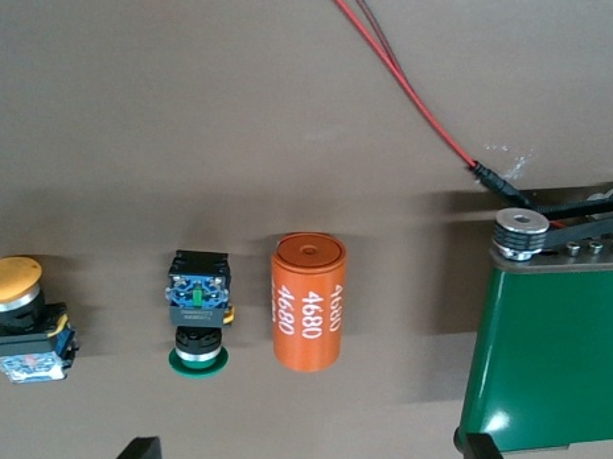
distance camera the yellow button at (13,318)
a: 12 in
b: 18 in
a
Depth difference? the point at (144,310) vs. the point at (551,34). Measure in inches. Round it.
3 in
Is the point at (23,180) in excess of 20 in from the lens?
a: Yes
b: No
b
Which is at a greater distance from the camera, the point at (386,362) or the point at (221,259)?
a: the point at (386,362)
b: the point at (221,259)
a
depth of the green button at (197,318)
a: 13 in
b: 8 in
a
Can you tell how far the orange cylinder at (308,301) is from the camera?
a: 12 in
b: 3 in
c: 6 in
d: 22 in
a
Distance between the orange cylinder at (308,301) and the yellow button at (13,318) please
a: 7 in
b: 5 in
a
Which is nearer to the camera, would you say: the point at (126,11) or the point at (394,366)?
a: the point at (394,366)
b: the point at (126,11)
b
